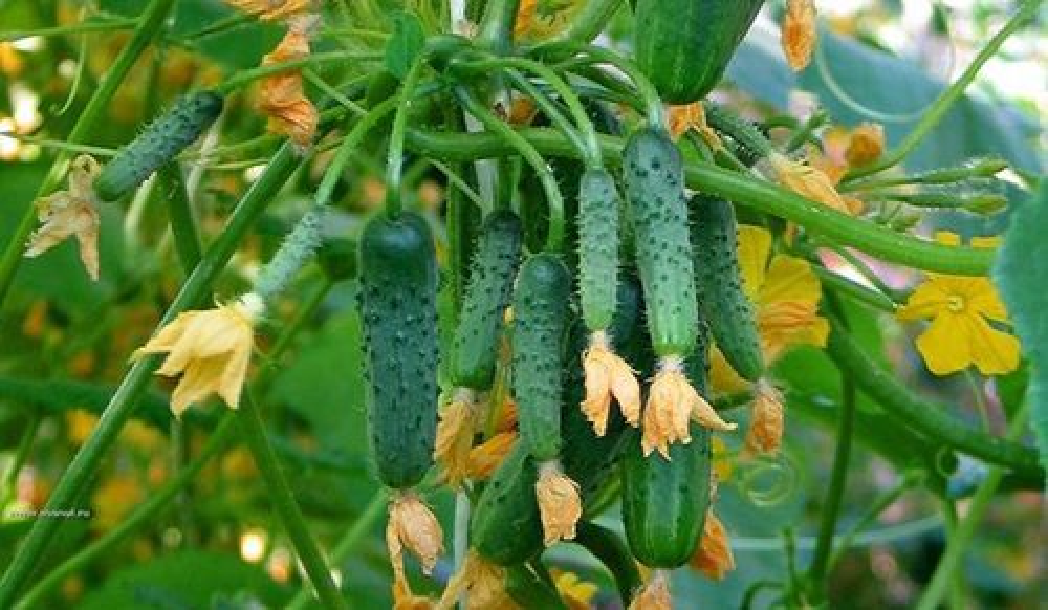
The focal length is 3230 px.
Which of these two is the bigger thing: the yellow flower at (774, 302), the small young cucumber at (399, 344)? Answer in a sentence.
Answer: The bigger one is the small young cucumber.
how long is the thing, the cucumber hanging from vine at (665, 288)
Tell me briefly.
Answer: Roughly 0.098 metres.
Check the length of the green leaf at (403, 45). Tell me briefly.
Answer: Estimated 0.020 metres.
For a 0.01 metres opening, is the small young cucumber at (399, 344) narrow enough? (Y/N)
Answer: N
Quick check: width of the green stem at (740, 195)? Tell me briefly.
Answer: Roughly 0.008 metres.
